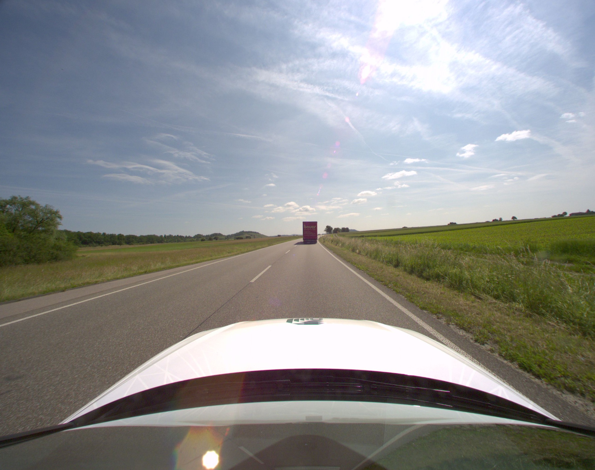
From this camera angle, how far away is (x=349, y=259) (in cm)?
1330

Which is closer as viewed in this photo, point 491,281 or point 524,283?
point 524,283

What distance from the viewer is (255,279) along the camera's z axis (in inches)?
302

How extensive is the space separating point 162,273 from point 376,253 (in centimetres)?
1184

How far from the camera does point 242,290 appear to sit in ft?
20.5

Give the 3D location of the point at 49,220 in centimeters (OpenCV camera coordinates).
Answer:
(-5335, -282, 4700)

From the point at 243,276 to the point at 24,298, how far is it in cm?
604

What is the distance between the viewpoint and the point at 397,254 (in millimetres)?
10738

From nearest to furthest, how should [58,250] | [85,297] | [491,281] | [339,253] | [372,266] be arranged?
[491,281], [85,297], [372,266], [339,253], [58,250]

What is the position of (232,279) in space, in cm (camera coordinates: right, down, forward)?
(-245, 160, 785)

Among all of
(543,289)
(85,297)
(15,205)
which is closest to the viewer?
(543,289)

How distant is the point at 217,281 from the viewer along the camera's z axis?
755 centimetres

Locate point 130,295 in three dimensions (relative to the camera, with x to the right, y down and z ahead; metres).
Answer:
(-4.70, 1.67, 6.12)

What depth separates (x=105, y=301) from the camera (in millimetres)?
5616

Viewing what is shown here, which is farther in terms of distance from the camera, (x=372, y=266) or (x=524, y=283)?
(x=372, y=266)

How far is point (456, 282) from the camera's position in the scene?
20.9ft

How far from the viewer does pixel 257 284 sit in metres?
6.97

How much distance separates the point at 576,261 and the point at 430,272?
18.3 ft

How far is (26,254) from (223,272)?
43809mm

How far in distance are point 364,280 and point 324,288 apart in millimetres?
1769

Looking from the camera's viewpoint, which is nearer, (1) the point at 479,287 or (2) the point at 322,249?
(1) the point at 479,287

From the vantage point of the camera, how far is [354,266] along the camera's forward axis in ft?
35.9

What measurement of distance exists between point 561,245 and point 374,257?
839 cm
